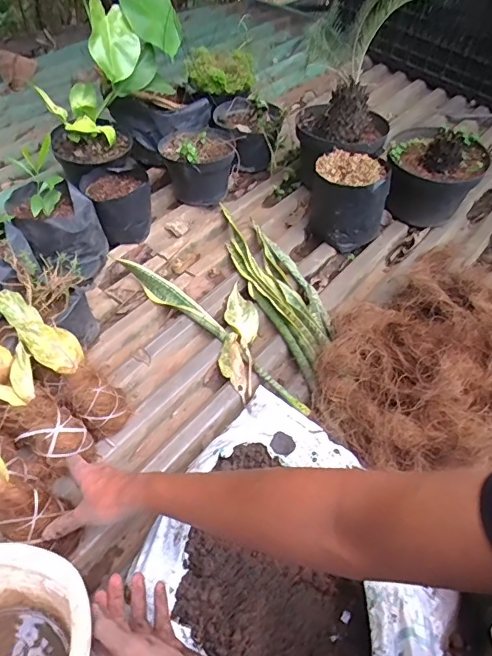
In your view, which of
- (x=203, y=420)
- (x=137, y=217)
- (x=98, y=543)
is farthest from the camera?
(x=137, y=217)

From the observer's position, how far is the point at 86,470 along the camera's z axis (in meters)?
0.57

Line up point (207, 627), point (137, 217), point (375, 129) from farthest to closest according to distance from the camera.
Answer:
point (375, 129) → point (137, 217) → point (207, 627)

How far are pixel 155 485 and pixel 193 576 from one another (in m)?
0.16

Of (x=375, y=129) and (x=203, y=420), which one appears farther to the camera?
(x=375, y=129)

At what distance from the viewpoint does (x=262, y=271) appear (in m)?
0.96

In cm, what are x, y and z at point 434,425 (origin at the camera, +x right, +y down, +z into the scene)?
(26.2, 13.6, 65.5)

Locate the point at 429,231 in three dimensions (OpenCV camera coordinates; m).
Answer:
(0.435, -0.228, 1.117)

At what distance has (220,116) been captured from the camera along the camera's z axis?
3.917 feet

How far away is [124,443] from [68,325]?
21.4cm

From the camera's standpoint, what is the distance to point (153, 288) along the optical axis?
916 millimetres

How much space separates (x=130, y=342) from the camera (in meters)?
0.89

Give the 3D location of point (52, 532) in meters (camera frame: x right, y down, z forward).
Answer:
(-0.228, 0.240, 0.553)

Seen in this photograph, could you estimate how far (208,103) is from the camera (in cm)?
112.9

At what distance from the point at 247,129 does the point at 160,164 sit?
22.9cm

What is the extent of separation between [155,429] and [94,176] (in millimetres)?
551

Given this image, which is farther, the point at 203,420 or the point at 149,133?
the point at 149,133

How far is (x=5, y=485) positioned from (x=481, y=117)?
69.66 inches

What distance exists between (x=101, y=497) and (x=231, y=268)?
585 mm

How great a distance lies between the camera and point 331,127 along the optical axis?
1.08m

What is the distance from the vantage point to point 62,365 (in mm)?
679

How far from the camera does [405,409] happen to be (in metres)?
0.67

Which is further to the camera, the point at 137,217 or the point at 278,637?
the point at 137,217
